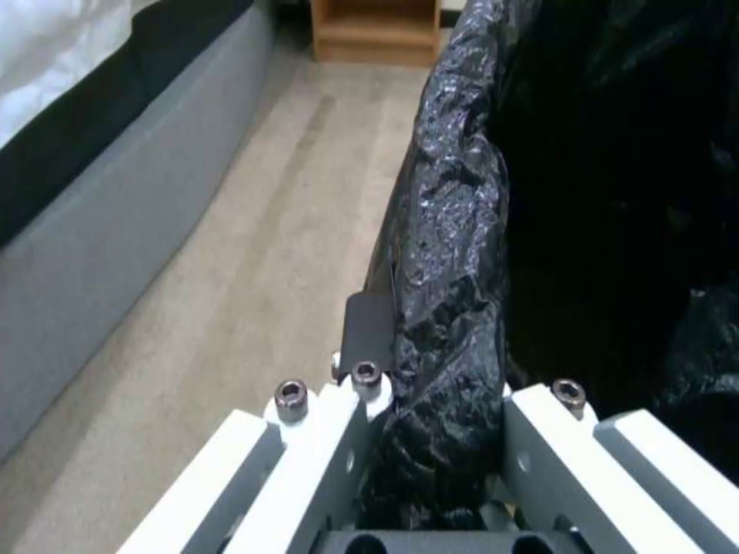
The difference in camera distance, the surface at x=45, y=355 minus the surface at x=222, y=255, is -0.208 m.
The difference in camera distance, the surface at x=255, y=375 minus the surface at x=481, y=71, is 0.418 m.
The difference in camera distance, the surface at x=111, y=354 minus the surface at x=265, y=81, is -0.586 m.
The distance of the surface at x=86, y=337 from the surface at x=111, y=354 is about 0.038 m.
